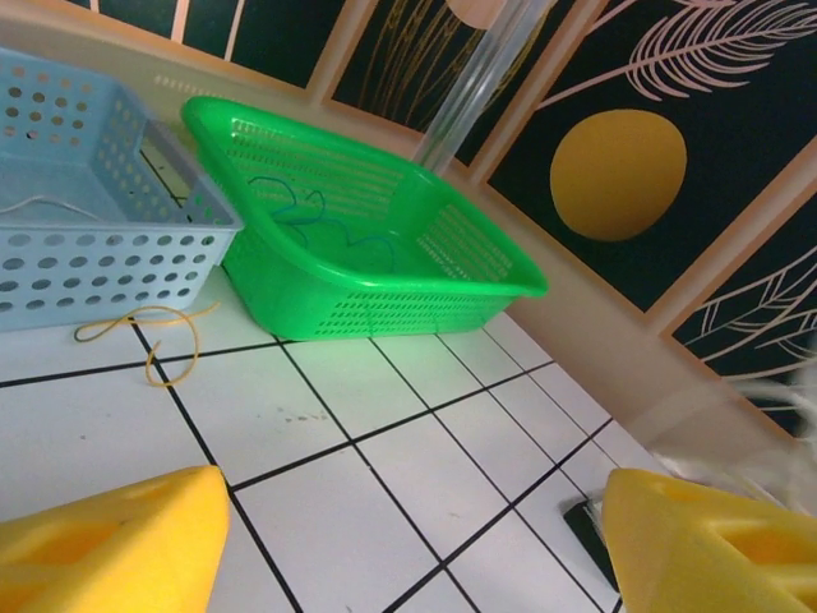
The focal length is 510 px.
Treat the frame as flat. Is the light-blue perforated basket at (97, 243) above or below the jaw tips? Above
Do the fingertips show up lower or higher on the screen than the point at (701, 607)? Higher
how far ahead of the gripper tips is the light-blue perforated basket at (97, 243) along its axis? About 19 cm
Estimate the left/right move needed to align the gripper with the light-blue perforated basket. 17 cm to the left
